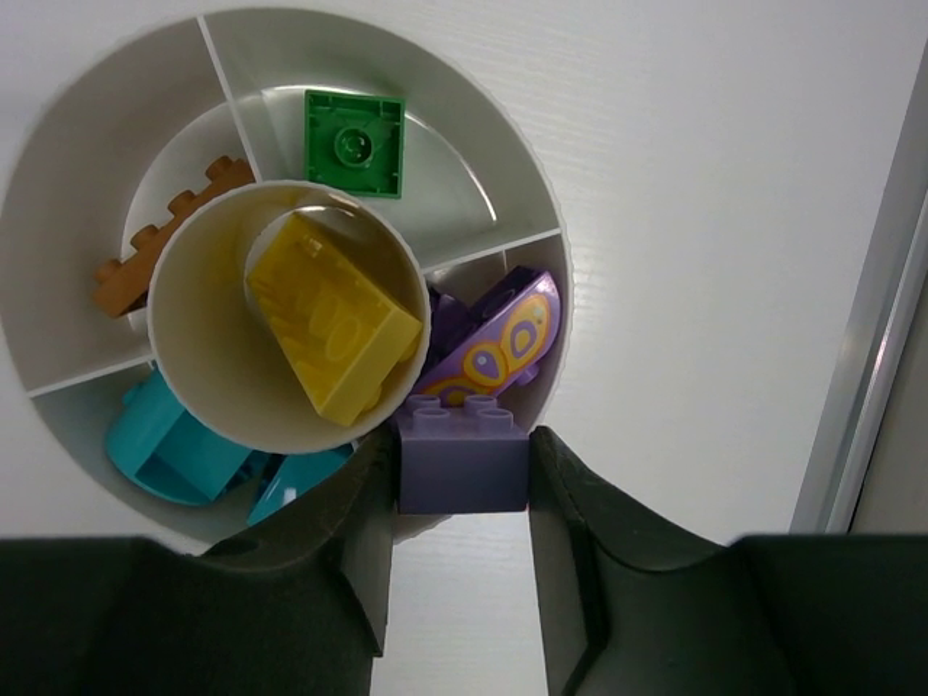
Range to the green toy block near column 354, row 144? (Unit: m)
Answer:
0.179 meters
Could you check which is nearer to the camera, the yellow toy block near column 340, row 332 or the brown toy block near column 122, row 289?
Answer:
the yellow toy block
